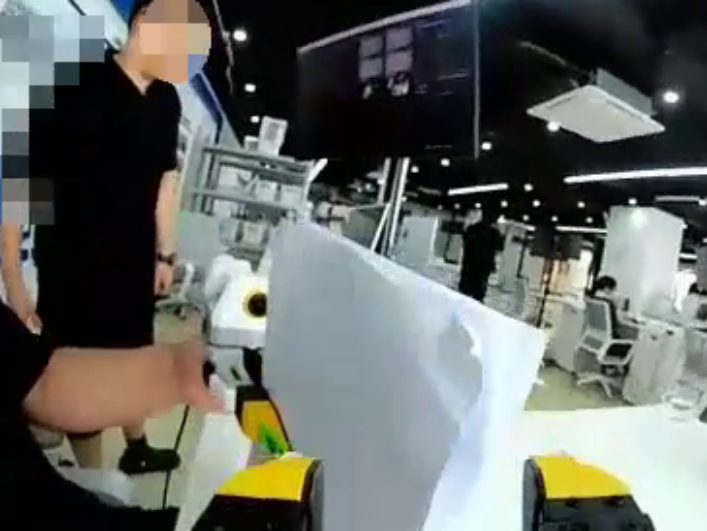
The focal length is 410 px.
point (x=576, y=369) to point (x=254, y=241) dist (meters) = 3.84
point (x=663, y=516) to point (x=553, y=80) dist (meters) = 3.45
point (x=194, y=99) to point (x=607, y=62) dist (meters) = 3.96
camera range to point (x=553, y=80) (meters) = 2.93
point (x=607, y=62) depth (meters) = 2.44
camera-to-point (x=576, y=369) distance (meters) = 3.49
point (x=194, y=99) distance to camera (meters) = 3.94
